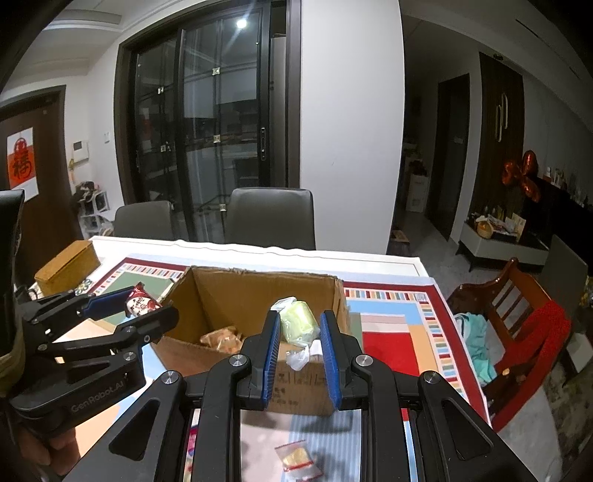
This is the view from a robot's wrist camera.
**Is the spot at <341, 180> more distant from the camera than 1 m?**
yes

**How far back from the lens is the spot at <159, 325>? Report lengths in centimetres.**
approx. 13 cm

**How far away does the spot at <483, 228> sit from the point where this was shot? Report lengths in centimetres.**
approx. 162 cm

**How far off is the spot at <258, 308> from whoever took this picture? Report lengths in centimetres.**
approx. 36 cm

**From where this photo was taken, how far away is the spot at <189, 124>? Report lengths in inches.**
approx. 52 in

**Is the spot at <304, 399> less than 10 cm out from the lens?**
no

